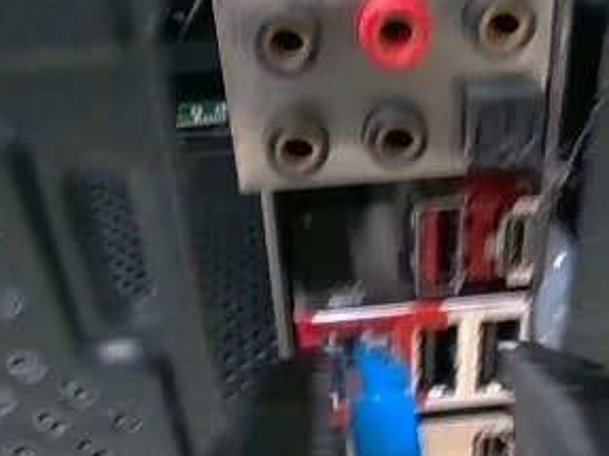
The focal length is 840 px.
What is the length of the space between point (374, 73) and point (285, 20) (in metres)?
0.012

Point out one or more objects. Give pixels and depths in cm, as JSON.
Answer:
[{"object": "port", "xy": [438, 357], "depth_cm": 11.9}]

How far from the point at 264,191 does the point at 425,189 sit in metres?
0.020

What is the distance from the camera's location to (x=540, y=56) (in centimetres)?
9.3

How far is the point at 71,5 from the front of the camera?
0.279ft

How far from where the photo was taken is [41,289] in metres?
0.102

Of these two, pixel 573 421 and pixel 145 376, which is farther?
pixel 145 376

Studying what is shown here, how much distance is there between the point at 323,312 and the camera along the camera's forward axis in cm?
11.3

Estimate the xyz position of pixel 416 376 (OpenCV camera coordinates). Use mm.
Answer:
(16, 22, 120)

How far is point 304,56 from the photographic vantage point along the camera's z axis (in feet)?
0.303

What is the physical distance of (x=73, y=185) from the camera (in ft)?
0.315

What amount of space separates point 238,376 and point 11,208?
4.0 centimetres

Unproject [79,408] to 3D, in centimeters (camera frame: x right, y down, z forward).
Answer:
(-3.0, 2.4, 11.2)

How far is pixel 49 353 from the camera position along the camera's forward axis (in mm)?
107

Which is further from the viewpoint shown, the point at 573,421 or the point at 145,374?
the point at 145,374

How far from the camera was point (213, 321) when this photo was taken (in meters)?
0.114

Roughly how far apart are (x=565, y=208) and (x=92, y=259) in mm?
58
